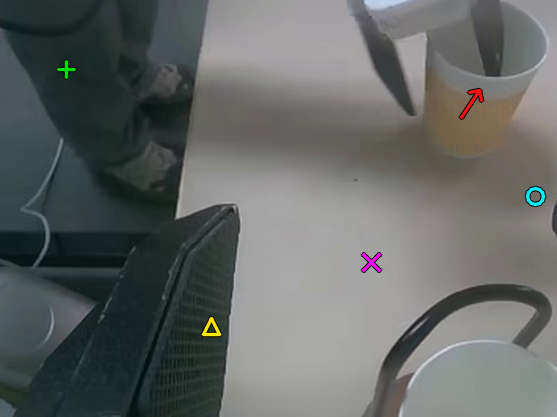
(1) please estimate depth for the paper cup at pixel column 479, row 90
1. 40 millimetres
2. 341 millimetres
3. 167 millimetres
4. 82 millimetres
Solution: 2
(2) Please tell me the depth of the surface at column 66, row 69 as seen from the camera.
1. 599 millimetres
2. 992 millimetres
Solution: 2
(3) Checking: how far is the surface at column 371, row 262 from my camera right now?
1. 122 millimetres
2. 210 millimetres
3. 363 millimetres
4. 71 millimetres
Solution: 3
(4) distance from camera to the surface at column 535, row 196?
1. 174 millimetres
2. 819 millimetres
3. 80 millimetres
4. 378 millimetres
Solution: 4
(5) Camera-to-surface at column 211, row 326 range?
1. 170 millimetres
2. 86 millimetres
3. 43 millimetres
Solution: 2
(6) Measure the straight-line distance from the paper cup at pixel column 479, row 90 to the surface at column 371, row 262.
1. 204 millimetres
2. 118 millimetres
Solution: 2
